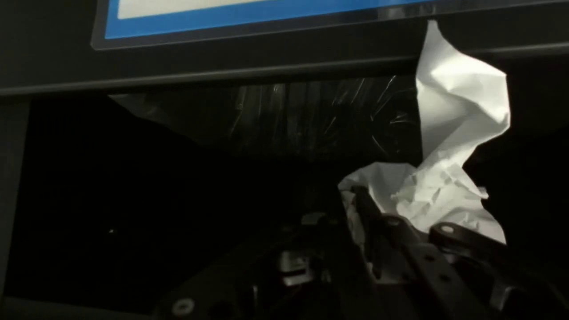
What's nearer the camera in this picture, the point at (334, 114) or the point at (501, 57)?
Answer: the point at (501, 57)
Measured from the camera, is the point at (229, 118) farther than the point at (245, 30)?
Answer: yes
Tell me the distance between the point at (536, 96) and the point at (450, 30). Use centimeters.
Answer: about 21.9cm
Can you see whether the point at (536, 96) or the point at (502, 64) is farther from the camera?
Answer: the point at (536, 96)
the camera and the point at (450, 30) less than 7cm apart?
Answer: no
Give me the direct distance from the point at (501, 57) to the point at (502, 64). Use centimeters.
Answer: about 0.7cm
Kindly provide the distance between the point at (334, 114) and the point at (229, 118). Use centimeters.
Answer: about 18.0cm
